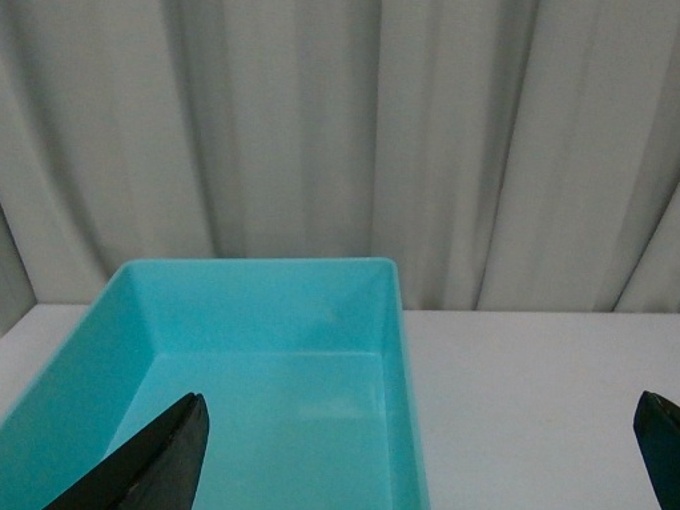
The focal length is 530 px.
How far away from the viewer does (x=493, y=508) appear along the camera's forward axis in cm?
36.9

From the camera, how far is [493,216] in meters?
0.532

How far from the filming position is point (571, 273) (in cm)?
55.1

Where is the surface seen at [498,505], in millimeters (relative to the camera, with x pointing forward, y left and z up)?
(371, -115, -182)

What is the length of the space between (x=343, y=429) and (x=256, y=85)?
30.1 centimetres

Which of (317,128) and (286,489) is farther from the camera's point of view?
(317,128)

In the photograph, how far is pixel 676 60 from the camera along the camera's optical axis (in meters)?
0.447

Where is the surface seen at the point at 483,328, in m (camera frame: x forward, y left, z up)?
(0.558, -0.154, -0.078)

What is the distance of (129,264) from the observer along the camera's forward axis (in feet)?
1.560

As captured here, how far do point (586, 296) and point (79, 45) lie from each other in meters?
0.549

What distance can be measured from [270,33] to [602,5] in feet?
0.868

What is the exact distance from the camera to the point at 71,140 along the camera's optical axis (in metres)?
0.517

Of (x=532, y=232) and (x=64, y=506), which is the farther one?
(x=532, y=232)

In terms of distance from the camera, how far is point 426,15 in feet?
1.415

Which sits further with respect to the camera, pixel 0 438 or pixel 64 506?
pixel 0 438

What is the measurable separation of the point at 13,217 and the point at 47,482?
315mm

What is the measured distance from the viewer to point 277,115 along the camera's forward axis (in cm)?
48.1

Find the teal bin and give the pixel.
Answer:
(399, 400)
